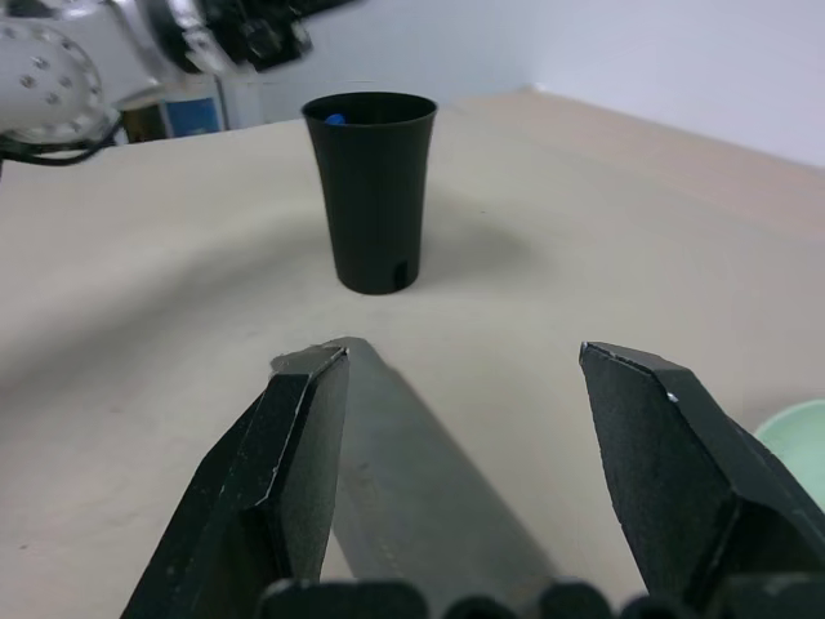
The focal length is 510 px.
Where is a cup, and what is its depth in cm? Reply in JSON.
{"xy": [371, 192], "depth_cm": 29.2}
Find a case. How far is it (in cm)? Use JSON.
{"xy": [426, 503], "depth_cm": 20.3}
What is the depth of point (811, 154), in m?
0.54
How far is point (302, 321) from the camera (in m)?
0.31
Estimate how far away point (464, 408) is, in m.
0.25
